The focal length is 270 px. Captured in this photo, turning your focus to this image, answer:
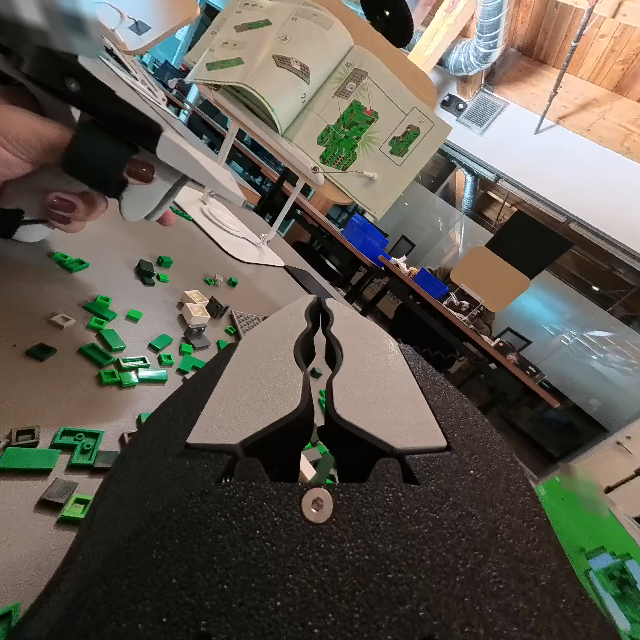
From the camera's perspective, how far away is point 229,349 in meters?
0.091

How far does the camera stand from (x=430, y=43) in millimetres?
2359

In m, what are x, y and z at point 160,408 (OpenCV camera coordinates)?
(-0.042, 0.024, 0.071)

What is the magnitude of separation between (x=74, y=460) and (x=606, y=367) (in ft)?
14.008

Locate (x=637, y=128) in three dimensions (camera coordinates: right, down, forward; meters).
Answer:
(3.123, -1.880, 2.641)

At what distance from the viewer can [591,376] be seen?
9.706 feet

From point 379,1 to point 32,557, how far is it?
2477 millimetres

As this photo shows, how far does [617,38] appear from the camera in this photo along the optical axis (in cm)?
233.0

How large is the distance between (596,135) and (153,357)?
4400mm

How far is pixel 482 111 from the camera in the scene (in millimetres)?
3248

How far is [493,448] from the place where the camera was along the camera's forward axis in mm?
63

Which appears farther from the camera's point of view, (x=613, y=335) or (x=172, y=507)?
(x=613, y=335)

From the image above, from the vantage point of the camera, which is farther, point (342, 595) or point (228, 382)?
point (228, 382)

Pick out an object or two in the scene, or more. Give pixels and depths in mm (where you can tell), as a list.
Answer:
- white stand (242, 242)
- grey wedge plate (246, 320): 273 mm

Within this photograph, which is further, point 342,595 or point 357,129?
point 357,129

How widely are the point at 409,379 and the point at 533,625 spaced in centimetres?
5.0

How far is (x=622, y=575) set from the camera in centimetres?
28.2

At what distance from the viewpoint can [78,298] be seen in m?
0.172
